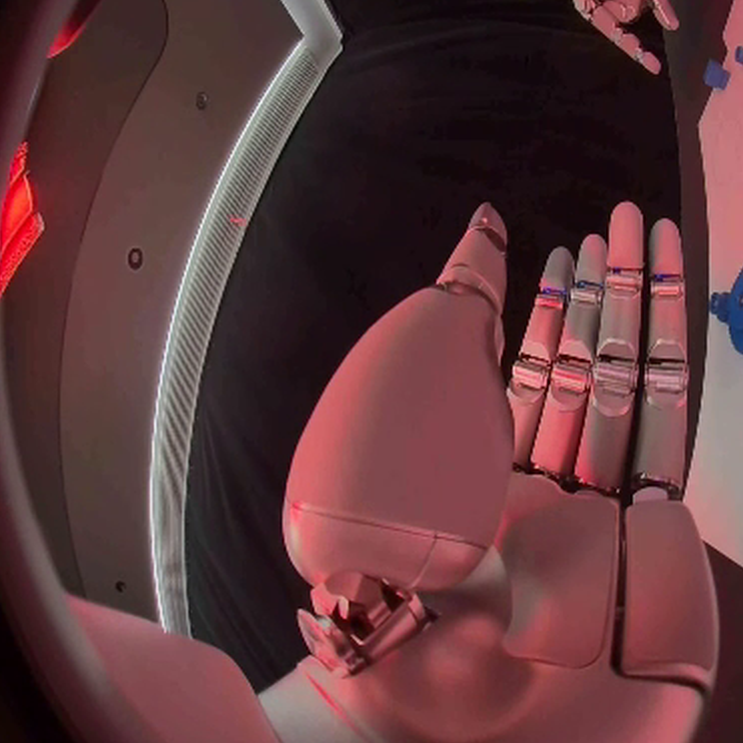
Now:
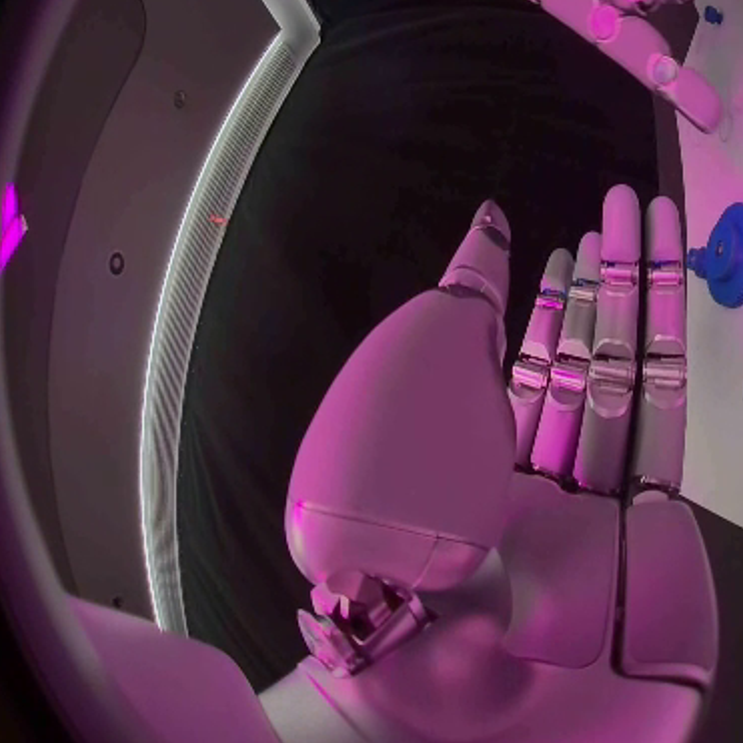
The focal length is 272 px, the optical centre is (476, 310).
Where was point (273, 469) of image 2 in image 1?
[283, 472]
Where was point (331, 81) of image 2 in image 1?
[352, 88]
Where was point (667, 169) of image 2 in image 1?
[691, 204]
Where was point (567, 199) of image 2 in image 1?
[587, 222]
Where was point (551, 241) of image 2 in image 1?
hidden
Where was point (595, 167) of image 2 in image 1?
[616, 191]
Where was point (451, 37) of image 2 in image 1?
[473, 50]
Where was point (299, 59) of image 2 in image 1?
[321, 66]
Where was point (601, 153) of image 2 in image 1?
[622, 176]
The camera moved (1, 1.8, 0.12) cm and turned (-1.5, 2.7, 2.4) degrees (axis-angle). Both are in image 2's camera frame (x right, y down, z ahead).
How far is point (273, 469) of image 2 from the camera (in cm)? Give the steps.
In image 1: (283, 472)
Lens distortion: too large to triangulate
Depth ≈ 62.2 cm
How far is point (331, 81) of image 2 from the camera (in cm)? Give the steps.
In image 1: (352, 88)
Lens distortion: too large to triangulate
Depth ≈ 90.9 cm
